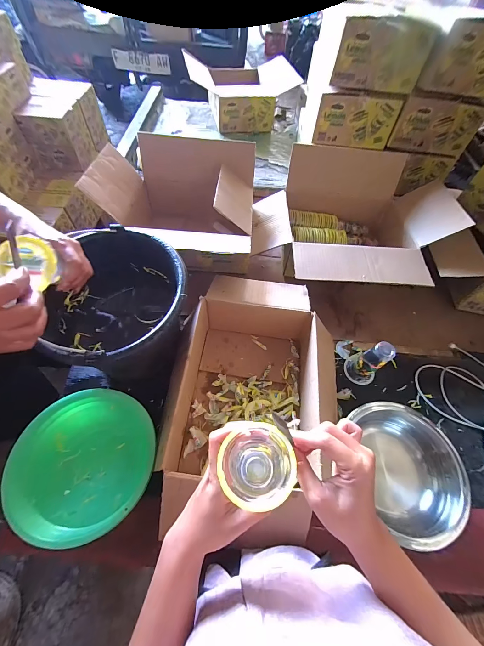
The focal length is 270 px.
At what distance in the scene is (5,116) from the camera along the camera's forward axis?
132.3 cm

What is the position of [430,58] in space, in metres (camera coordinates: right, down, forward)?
(0.486, -0.682, 0.703)

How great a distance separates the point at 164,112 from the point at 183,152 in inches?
28.02

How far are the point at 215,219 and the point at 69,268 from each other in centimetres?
58.5

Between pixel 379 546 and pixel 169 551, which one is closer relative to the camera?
pixel 379 546

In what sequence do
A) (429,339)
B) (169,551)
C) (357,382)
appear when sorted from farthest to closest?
(429,339) → (357,382) → (169,551)

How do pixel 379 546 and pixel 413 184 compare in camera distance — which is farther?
pixel 413 184

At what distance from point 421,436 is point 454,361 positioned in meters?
0.264

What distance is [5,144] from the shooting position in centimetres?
132.0

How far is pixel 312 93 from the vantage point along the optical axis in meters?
1.079

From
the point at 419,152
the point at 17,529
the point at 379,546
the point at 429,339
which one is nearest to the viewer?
the point at 379,546

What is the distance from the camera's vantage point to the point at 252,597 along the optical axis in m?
0.269

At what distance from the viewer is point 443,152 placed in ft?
2.877

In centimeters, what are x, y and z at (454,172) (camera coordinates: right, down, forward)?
(95.1, -67.4, 122.2)

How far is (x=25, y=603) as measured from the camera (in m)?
0.881

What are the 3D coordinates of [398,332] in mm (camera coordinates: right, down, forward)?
(415, 25, 725)

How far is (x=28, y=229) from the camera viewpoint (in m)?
0.421

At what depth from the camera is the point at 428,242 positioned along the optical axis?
2.316ft

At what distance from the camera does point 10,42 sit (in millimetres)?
1464

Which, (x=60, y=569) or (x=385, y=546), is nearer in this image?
(x=385, y=546)

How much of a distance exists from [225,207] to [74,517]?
27.18 inches

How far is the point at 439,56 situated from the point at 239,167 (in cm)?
56.6

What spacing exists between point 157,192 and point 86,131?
1221mm
